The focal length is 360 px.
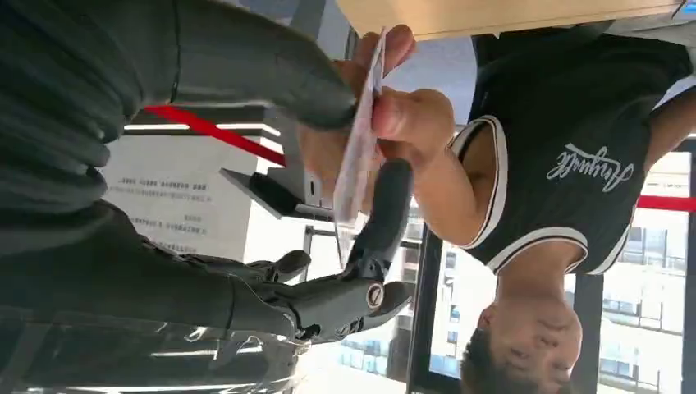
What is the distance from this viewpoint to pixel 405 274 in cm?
367.3

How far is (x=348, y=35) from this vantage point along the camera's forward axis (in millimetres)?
1527

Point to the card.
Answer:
[359,153]

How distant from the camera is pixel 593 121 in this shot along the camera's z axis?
55.7cm

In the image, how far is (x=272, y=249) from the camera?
3.205 m
